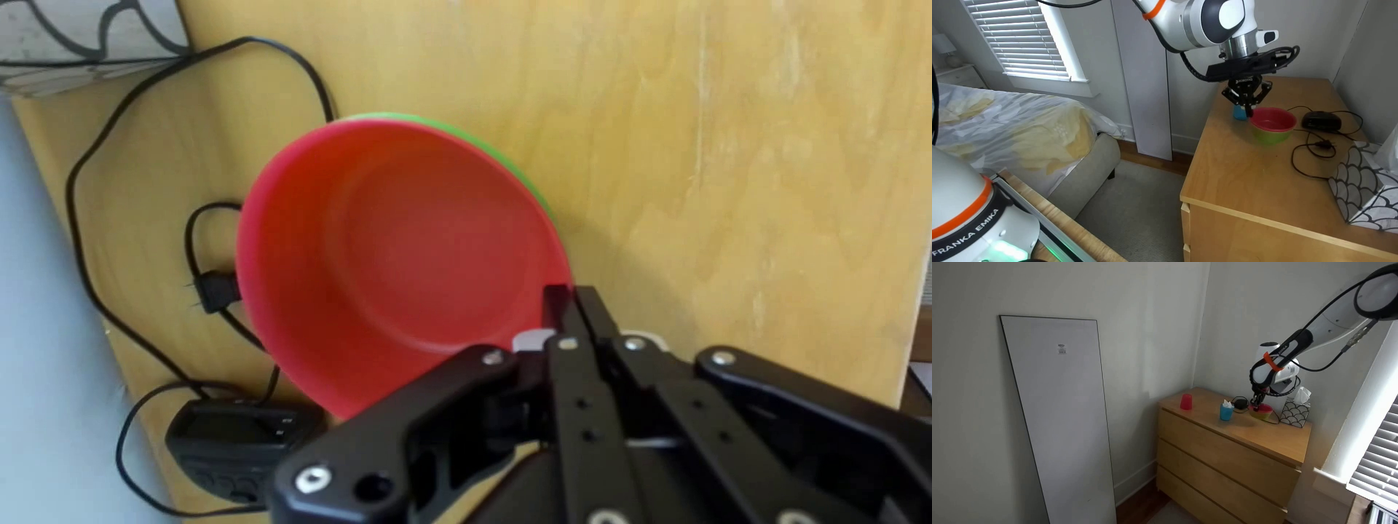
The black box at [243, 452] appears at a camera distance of 13 inches.
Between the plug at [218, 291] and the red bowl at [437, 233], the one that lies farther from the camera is the plug.
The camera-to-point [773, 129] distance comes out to 9 inches.
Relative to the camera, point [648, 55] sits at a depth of 9 inches.
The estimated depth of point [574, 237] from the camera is 10 inches.
